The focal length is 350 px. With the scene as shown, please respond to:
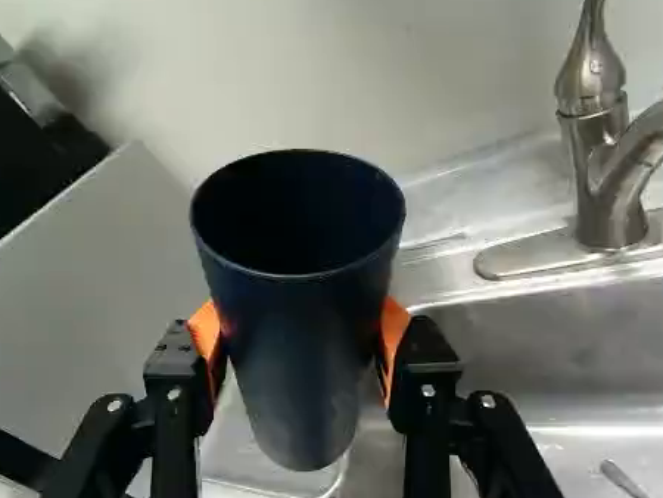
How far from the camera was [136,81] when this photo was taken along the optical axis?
18.77 inches

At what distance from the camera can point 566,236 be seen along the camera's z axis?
407mm

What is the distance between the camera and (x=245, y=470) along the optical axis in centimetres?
37.9

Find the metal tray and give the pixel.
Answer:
[239,450]

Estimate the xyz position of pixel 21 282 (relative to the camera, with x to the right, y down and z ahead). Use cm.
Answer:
(-29.7, 3.2, 30.8)

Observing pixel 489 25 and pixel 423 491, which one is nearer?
pixel 423 491

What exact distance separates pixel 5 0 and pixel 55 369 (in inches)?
20.06

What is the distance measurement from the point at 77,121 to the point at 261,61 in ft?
0.859

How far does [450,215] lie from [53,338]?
1.597ft

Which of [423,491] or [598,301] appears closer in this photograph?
[423,491]

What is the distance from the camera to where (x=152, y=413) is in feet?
0.376

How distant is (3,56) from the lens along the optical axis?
0.374 m

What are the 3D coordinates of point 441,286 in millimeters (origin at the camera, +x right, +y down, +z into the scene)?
(133, 46, 451)

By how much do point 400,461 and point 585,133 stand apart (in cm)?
37.8

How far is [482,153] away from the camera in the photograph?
0.451 meters

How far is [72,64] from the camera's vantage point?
47.5 centimetres

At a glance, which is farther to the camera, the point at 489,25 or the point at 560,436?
the point at 560,436

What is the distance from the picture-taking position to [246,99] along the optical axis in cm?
46.7

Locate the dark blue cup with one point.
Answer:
(307, 372)
